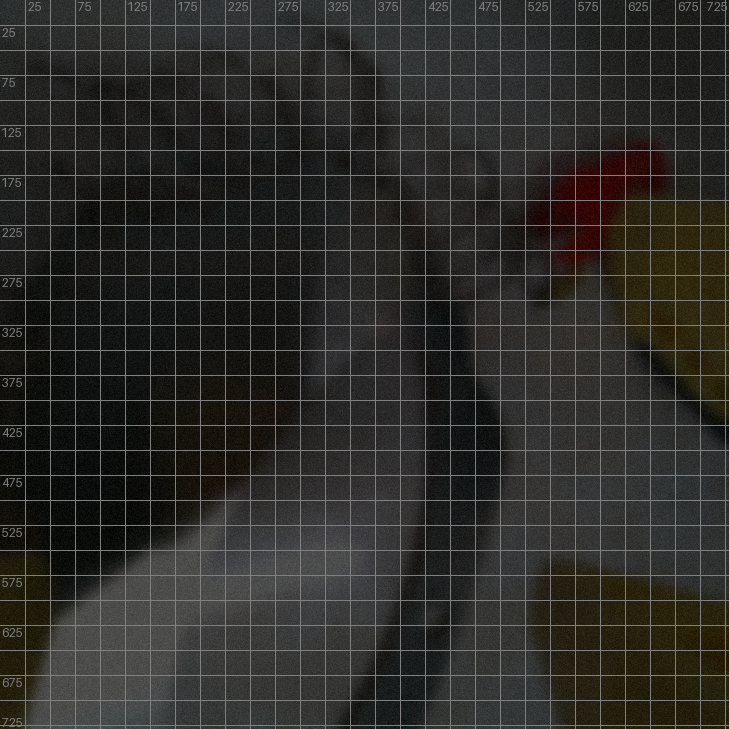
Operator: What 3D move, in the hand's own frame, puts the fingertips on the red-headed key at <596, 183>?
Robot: 7.1 cm to the right, 5.0 cm up and 7.7 cm forward
